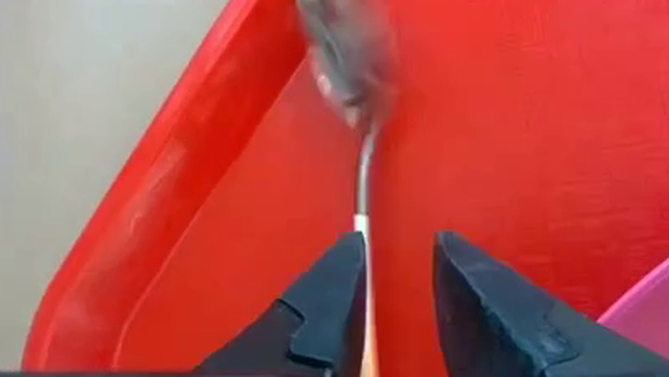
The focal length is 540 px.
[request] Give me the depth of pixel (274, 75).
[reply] 7 in
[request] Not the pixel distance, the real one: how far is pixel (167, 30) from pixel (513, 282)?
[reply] 7 in
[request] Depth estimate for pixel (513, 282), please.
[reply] 3 in
